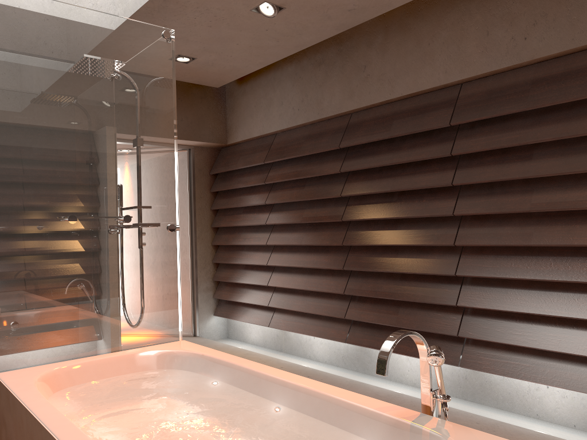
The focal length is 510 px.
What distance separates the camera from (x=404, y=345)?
3520 millimetres

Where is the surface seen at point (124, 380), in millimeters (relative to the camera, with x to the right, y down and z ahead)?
(-770, 730, 2318)

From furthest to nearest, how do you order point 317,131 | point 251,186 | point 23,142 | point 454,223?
point 251,186 → point 317,131 → point 454,223 → point 23,142

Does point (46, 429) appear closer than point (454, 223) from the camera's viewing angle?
Yes

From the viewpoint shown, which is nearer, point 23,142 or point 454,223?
point 23,142

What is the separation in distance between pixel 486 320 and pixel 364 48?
2.15 m

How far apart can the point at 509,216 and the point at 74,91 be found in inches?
97.1

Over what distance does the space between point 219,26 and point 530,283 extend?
8.50 ft

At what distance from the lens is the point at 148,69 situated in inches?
106

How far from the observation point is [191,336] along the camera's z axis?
5312mm

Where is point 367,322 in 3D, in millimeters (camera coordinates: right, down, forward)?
(545, 757, 3761)

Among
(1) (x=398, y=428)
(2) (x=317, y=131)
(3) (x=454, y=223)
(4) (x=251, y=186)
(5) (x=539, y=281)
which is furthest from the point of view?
(4) (x=251, y=186)

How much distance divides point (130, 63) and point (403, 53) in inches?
74.6

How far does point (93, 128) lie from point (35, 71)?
1.13 feet

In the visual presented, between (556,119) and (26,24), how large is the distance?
2708 millimetres

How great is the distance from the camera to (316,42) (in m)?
3.87

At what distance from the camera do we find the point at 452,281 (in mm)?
3282

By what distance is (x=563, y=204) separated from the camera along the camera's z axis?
2.69m

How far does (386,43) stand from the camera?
3.68 m

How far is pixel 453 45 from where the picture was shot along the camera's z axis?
326 cm

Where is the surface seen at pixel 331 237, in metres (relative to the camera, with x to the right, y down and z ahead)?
(0.30, 0.14, 4.07)

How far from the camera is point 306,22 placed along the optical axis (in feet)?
11.4

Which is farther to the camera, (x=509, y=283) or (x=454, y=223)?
(x=454, y=223)
